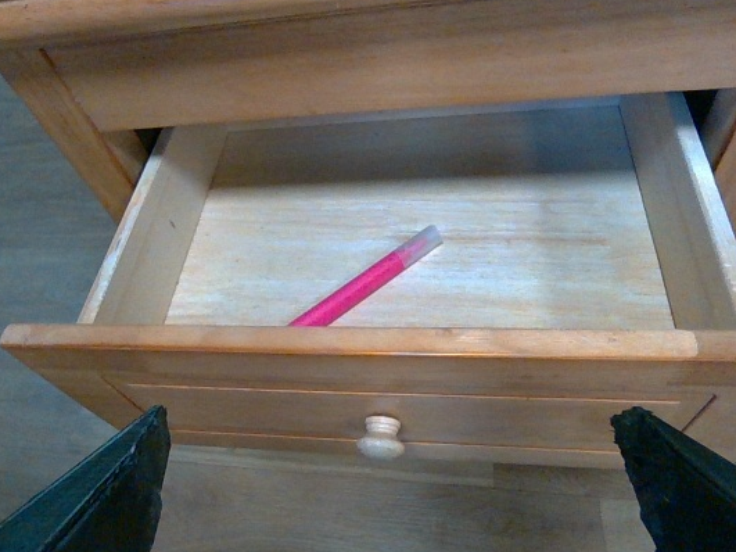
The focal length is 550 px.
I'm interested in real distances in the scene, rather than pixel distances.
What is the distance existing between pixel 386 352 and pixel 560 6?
0.178 metres

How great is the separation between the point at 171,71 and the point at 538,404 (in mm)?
261

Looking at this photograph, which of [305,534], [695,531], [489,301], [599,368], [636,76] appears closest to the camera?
[695,531]

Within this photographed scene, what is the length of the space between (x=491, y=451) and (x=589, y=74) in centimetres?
21.0

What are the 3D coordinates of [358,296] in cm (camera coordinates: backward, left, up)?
(-37.3, 0.7, -1.4)

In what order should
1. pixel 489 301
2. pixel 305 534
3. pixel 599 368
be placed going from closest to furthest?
pixel 599 368 → pixel 489 301 → pixel 305 534

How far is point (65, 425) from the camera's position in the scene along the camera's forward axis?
2.273 ft

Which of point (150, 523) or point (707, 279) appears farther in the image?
point (707, 279)

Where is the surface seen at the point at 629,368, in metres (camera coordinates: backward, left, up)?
(-0.225, -0.105, -0.037)

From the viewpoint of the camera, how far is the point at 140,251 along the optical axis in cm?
35.6

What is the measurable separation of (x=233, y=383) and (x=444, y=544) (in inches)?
15.01

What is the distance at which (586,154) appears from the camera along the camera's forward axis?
426 mm

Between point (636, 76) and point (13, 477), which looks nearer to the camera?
point (636, 76)

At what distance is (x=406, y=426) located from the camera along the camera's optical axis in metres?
0.297

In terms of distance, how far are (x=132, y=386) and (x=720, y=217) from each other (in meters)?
0.323

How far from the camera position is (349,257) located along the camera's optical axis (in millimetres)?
401

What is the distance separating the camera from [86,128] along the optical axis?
0.341 m

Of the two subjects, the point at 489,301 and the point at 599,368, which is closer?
the point at 599,368

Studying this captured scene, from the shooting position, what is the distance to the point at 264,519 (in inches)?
23.04

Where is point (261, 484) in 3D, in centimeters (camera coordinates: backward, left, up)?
(-60.8, 12.1, -23.6)

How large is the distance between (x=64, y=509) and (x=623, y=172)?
423 mm

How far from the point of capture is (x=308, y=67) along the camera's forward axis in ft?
0.975

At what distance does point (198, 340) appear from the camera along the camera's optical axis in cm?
24.7
